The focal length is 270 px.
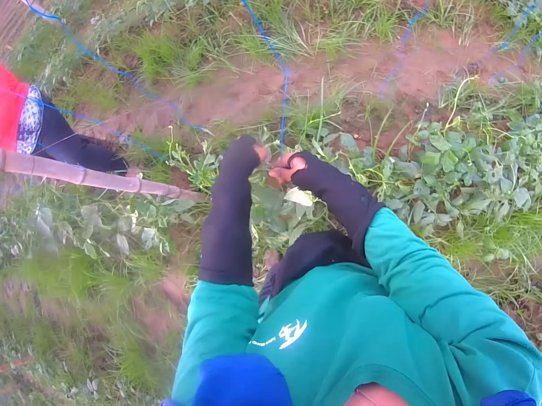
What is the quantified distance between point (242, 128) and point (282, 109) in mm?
231

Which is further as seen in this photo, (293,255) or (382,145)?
(382,145)

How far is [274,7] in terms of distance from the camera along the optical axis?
1214 millimetres

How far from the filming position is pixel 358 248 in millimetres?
406

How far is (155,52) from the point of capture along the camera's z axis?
134.5 cm

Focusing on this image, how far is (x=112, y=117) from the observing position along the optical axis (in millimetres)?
1619

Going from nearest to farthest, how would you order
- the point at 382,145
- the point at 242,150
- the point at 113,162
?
the point at 242,150 < the point at 382,145 < the point at 113,162

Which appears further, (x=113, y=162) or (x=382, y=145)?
(x=113, y=162)

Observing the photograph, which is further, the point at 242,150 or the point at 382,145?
the point at 382,145

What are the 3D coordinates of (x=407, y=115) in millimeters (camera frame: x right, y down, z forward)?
(611, -412, 1097)

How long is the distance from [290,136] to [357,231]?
885mm

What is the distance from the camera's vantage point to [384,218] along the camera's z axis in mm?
373

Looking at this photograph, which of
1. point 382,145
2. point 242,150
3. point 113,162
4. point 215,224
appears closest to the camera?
point 215,224

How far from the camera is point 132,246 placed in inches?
54.97

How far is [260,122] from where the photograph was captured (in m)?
1.31

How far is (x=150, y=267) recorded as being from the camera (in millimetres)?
1357

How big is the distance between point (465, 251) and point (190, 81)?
1.71 metres

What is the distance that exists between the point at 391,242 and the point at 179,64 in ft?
5.06

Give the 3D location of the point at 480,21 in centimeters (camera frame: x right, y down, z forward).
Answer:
(118.4, -113.9, 100.1)

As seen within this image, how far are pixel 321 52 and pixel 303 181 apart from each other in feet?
3.76

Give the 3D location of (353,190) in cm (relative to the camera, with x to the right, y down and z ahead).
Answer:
(13.0, -2.0, 41.9)

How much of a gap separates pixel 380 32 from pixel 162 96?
51.81 inches

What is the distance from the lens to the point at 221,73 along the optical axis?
143.8 cm
